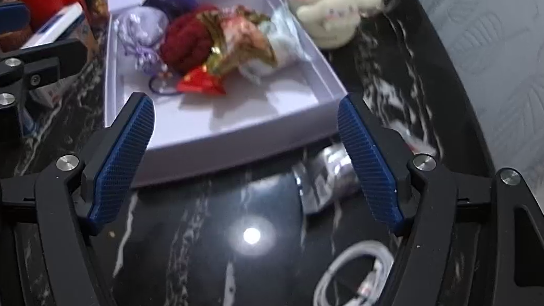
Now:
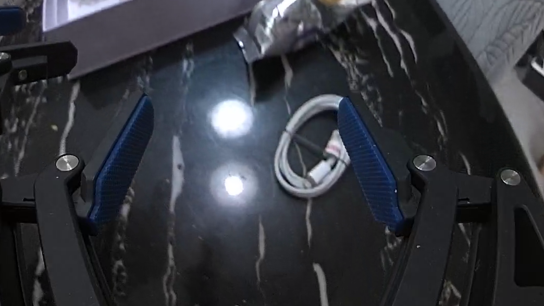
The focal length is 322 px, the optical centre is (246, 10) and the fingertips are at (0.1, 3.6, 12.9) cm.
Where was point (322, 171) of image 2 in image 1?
out of view
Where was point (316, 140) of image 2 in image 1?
[352, 282]
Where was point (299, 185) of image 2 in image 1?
out of view
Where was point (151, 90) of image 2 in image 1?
[209, 215]
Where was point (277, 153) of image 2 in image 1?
[318, 289]
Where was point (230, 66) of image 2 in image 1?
[285, 200]
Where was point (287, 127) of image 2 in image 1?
[330, 268]
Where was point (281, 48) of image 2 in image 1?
[336, 197]
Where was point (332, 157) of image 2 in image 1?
[362, 297]
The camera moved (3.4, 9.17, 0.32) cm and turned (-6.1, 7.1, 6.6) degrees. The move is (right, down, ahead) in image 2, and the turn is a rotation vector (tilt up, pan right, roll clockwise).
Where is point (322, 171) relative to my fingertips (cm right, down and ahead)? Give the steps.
Same point in image 1: out of view, so can't triangulate
Depth by eye ≈ 17.9 cm
Right of the camera ≈ 4.7 cm
Down from the camera ≈ 10.0 cm
From the fingertips = (right, down, depth) − fingertips = (4.7, 10.0, 17.9) − (0.1, 3.6, 12.9) = (4.6, 6.4, 5.0) cm
Between the fingers? no
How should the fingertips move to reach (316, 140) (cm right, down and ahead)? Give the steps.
Same point in image 1: (352, 282)
Lens distortion: too large to triangulate
Depth by eye ≈ 20.7 cm
Right of the camera ≈ 4.9 cm
Down from the camera ≈ 9.0 cm
From the fingertips = (right, down, depth) − fingertips = (4.9, 9.0, 20.7) − (0.1, 3.6, 12.9) = (4.8, 5.4, 7.8) cm
Between the fingers? no
